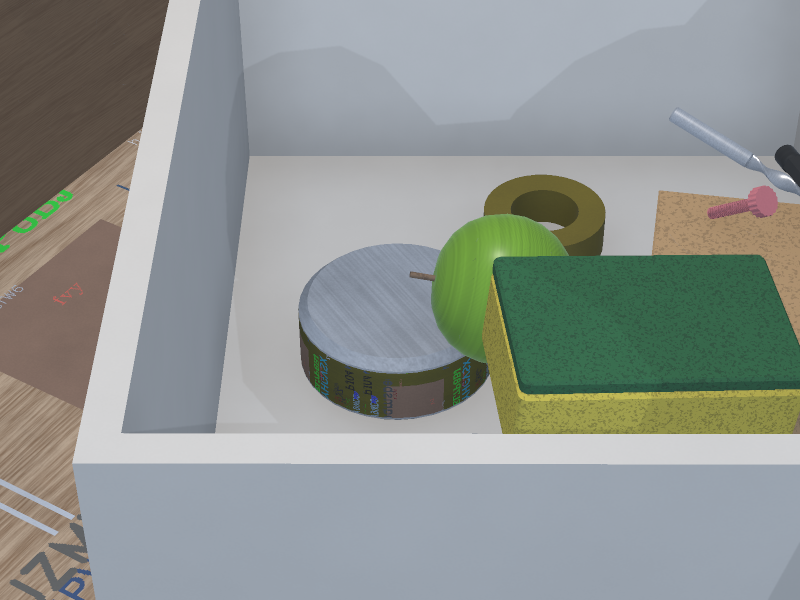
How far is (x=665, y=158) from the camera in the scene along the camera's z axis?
0.902m

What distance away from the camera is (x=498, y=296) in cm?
60.5

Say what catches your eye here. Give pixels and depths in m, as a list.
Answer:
- bolt (755,204): 0.677 m

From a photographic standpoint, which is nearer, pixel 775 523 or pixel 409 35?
pixel 775 523

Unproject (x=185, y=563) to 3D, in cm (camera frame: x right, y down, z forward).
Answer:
(-6.4, 7.8, 52.7)

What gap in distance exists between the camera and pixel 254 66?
34.30 inches

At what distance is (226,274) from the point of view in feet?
2.606

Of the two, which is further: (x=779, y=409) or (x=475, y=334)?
(x=475, y=334)

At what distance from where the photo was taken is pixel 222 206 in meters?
0.778

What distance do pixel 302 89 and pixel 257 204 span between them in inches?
2.42

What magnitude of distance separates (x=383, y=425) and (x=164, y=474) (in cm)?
25.7

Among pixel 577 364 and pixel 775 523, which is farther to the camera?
pixel 577 364

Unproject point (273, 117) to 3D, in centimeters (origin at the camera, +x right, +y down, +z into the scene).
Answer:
(-6.3, -9.1, 89.0)

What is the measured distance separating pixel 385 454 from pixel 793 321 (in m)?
0.218

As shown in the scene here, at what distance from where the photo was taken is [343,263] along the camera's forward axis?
2.563 feet

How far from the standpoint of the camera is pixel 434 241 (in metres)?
0.850

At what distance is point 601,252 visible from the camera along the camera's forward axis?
84.3 centimetres

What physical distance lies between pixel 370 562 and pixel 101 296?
0.335 meters
